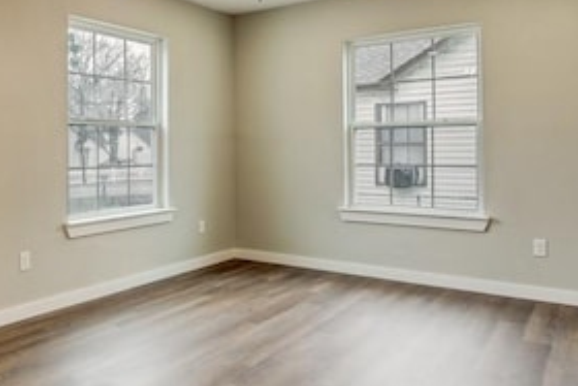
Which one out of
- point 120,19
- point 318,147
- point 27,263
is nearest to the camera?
point 27,263

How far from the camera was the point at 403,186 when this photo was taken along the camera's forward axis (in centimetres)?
524

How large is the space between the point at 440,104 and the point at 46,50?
3210 millimetres

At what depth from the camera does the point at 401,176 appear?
5.24 metres

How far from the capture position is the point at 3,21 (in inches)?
135

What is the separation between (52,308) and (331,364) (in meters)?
2.02

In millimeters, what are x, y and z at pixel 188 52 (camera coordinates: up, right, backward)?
(1332, -963, -5211)

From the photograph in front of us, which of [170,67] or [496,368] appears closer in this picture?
[496,368]

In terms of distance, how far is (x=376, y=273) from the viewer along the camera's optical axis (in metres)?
5.29

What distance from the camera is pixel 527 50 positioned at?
4.65 meters

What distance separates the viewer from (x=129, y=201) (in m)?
4.79

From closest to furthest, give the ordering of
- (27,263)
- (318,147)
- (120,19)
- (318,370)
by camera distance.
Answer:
(318,370), (27,263), (120,19), (318,147)

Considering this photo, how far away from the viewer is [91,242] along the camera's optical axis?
4.26m

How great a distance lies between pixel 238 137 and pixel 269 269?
1399 mm

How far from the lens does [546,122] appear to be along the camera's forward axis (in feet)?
15.2

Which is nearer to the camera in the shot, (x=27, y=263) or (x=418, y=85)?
(x=27, y=263)

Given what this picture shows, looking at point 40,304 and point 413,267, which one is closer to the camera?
point 40,304

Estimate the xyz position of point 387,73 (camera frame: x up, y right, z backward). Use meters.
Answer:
(1.08, 0.82, -5.22)

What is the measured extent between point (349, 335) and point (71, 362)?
1690mm

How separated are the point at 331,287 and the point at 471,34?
2.35 metres

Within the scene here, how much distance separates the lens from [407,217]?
5127 millimetres

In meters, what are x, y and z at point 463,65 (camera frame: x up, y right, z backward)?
(1.07, 1.37, -4.93)

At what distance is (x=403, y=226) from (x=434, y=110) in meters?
1.01
